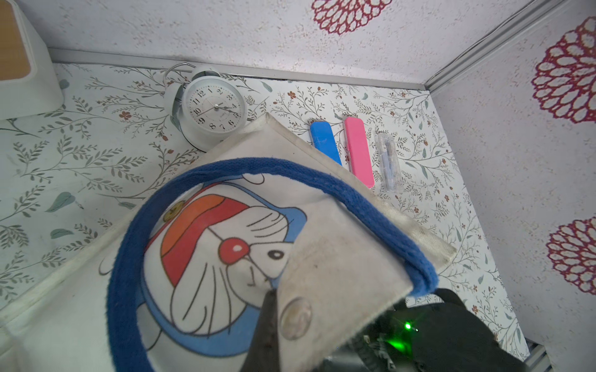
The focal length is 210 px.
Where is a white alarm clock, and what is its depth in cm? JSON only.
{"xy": [203, 104], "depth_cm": 33.4}
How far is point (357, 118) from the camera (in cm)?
50.4
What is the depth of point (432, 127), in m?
0.602
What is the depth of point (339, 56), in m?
0.503
